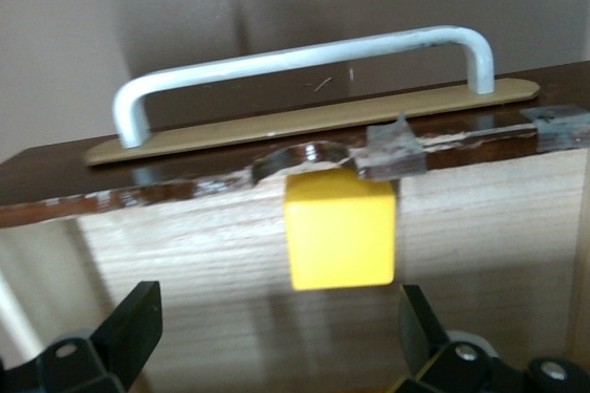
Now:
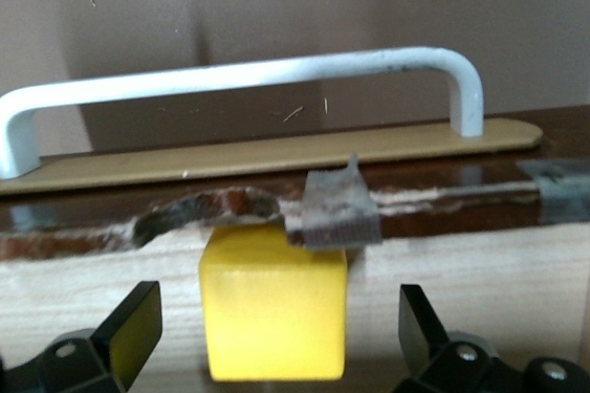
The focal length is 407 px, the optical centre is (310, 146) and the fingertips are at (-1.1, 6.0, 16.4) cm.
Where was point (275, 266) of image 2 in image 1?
[341, 199]
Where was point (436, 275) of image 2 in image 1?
[457, 208]
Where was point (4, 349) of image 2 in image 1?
[113, 287]
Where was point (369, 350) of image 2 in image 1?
[405, 272]
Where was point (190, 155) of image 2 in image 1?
[267, 121]
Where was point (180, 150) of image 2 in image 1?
[256, 118]
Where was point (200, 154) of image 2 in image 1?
[276, 119]
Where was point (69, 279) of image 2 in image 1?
[163, 228]
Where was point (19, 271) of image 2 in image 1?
[124, 224]
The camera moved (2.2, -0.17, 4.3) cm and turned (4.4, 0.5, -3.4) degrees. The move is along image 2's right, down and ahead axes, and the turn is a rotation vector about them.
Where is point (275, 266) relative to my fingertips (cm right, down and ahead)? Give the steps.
In image 1: (341, 199)
Lens distortion: small
Corrected for the turn = (341, 199) rotated by (-4.4, -0.5, 3.4) degrees = (334, 233)
Parallax in x = 334 - 275 = 59 px
Pixels from centre = 334 - 310 = 24 px
Depth = (focal length · move right - pixels from centre · move ahead) / parallax = (407 · 2.2 - 24 · 4.3) / 59 = (895.4 - 103.2) / 59 = 792.2 / 59 = 13.4 cm
Right of the camera = (x - centre x) · depth / focal length = (275 - 310) · 13.4 / 407 = -1.2 cm
Down from the camera = (y - centre y) · depth / focal length = (266 - 146) · 13.4 / 407 = 4.0 cm
From the fingertips = (right, down, depth) - fingertips = (-1.2, 4.0, 13.4) - (-1.1, 6.0, 16.4) = (-0.1, -2.0, -3.0) cm
Would closing now pinch that exact spot? no
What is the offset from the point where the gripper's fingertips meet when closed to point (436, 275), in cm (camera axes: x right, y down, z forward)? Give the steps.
In image 1: (457, 208)
Lens distortion: small
Corrected for the turn = (457, 208) rotated by (-4.4, -0.5, 3.4) degrees = (450, 249)
Parallax in y = 249 - 275 = -26 px
Pixels from centre = 249 - 146 = 103 px
Depth = (focal length · move down - pixels from centre · move ahead) / parallax = (407 · (-0.17) - 103 · 4.3) / (-26) = (-69.19 - 442.9) / (-26) = -512.09 / (-26) = 19.7 cm
Right of the camera = (x - centre x) · depth / focal length = (436 - 310) · 19.7 / 407 = 6.1 cm
Down from the camera = (y - centre y) · depth / focal length = (275 - 146) · 19.7 / 407 = 6.2 cm
From the fingertips = (right, down, depth) - fingertips = (6.1, 6.2, 19.7) - (-1.1, 6.0, 16.4) = (7.2, 0.2, 3.3) cm
Would closing now pinch that exact spot? no
